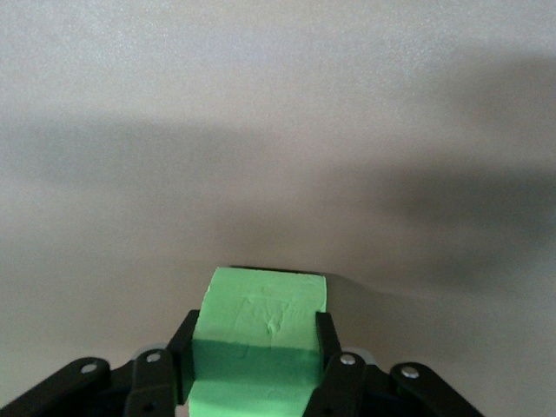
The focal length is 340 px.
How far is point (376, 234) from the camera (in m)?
0.179
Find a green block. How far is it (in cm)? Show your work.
Pixel: (255, 342)
Edges: (193, 341), (318, 350)
Apparent size = sqrt((318 - 193)**2 + (350 - 341)**2) = 125 px
Real size ~ 4.9 cm
Distance from the camera = focal length * real size / apparent size = 340 * 4.9 / 125 = 13.3 cm
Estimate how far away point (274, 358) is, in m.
0.131
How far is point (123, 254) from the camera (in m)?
0.193
